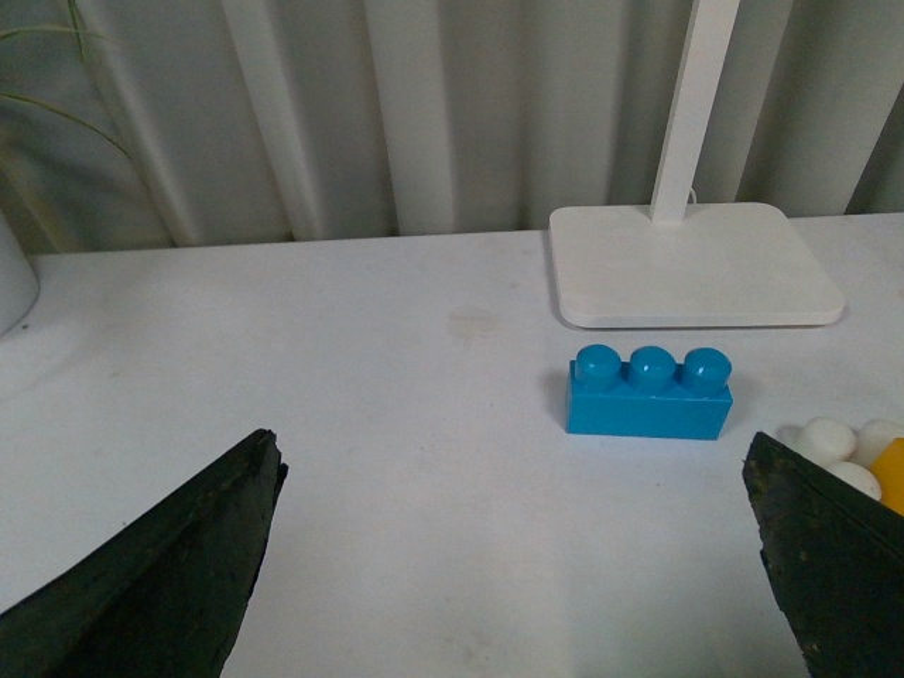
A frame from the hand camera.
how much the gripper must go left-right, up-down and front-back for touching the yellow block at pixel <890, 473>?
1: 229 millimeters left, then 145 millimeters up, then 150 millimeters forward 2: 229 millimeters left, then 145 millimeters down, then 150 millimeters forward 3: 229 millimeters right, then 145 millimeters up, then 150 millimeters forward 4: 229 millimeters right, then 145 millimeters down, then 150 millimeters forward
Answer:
4
